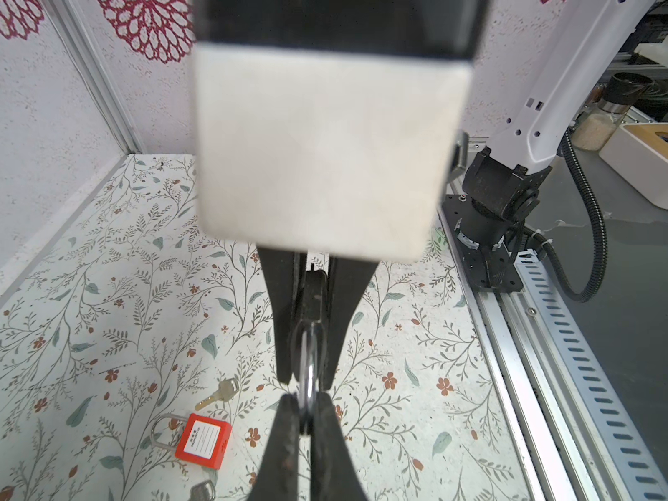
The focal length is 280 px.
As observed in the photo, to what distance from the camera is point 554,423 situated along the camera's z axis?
0.334 metres

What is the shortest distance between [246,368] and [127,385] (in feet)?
0.486

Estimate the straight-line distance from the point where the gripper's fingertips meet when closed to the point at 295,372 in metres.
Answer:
0.012

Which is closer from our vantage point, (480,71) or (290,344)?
(290,344)

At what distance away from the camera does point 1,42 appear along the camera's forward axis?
406 mm

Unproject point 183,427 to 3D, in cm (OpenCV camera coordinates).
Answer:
(-17.3, 18.9, 30.5)

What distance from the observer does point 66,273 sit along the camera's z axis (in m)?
0.426

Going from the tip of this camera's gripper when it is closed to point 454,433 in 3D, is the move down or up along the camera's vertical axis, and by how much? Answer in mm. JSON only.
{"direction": "down", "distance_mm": 135}

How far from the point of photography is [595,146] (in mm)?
667

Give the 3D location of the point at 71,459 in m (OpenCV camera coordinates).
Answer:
(-0.286, 0.214, 0.277)

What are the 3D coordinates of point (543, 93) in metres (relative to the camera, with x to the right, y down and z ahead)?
(0.223, -0.158, 0.328)

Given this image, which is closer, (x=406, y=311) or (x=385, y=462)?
(x=385, y=462)

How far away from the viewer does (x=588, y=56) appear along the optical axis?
29.7cm

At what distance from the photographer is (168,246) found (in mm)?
470

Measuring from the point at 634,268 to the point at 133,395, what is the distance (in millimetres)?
724

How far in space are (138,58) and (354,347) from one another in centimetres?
70.5

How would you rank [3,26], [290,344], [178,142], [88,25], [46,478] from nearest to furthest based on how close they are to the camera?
1. [290,344]
2. [46,478]
3. [3,26]
4. [88,25]
5. [178,142]

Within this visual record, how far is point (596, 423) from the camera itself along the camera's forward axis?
33.6cm

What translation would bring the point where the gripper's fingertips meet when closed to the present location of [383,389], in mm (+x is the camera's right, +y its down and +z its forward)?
(68, 105, 250)

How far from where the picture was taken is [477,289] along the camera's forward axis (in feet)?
1.430

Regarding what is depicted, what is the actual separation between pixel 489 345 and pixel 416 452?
16.2 cm

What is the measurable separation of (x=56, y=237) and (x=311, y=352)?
2.099 ft

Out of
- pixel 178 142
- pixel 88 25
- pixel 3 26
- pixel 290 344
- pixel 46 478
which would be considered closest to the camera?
pixel 290 344

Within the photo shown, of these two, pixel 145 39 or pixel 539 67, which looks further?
pixel 145 39

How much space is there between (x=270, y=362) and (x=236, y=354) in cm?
4.8

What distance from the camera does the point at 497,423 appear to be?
331mm

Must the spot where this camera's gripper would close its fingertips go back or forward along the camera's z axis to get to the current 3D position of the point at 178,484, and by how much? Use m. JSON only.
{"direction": "forward", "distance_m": 0.179}
